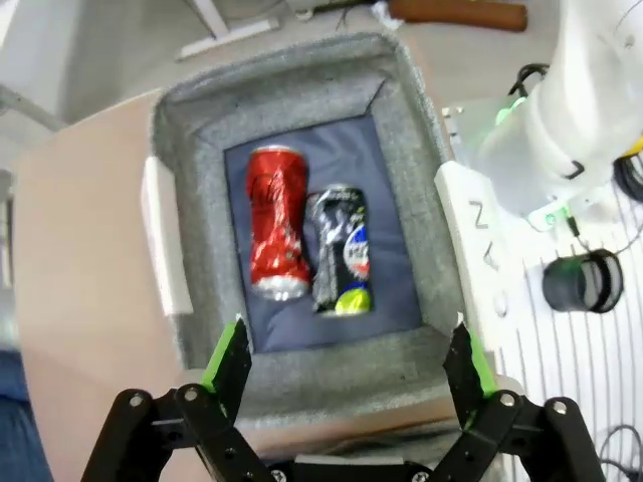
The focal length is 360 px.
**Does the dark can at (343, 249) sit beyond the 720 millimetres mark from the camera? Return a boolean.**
False

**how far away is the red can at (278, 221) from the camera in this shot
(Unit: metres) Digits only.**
0.301

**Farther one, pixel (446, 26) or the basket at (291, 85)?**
pixel (446, 26)

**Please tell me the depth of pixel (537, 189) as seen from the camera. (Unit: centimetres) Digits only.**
37.0

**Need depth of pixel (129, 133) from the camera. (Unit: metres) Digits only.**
0.395

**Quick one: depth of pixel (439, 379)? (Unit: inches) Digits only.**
9.2

